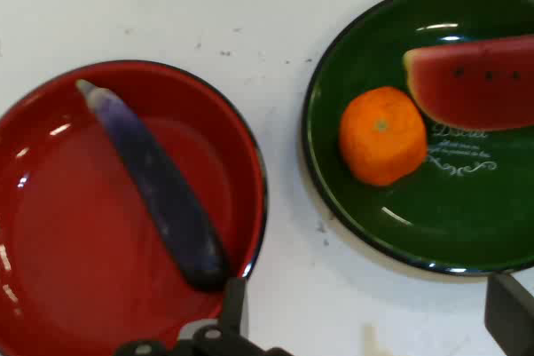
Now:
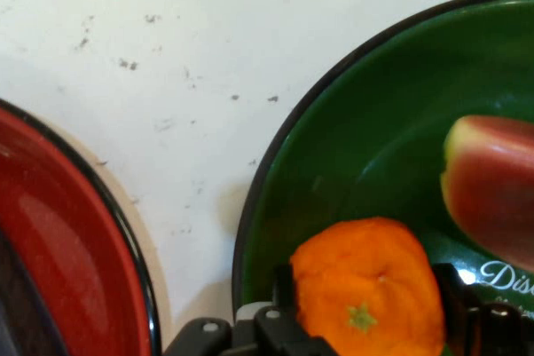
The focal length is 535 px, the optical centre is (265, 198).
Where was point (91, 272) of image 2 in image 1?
[216, 160]
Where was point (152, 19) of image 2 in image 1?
[237, 30]
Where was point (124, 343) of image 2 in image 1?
[240, 190]
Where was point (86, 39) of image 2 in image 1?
[200, 43]
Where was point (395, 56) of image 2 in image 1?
[372, 23]
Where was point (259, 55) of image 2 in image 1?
[298, 40]
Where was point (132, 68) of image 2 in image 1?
[228, 55]
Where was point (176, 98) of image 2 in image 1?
[255, 67]
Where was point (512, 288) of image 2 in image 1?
[450, 134]
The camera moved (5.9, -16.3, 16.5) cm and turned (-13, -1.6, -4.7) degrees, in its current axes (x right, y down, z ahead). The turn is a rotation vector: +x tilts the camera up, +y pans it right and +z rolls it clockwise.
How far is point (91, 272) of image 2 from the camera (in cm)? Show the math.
In image 1: (216, 160)
Lens distortion: small
Corrected for the turn = (216, 160) rotated by (13, 1.6, 4.7) degrees = (238, 31)
Disparity in y = 31 - 272 = -241 px
Pixels from centre = 31 - 198 = -167 px
Depth = (focal length × move down - pixels from centre × move ahead) / disparity = (535 × (-16.3) - (-167) × 16.5) / (-241) = (-8720.5 - (-2755.5)) / (-241) = -5965 / (-241) = 24.8 cm
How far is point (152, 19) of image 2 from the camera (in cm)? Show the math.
In image 1: (237, 30)
Lens distortion: small
Corrected for the turn = (237, 30) rotated by (13, 1.6, 4.7) degrees = (270, -117)
Disparity in y = -117 - 19 = -136 px
Pixels from centre = -117 - 198 = -315 px
Depth = (focal length × move down - pixels from centre × move ahead) / disparity = (535 × (-16.3) - (-315) × 16.5) / (-136) = (-8720.5 - (-5197.5)) / (-136) = -3523 / (-136) = 25.9 cm
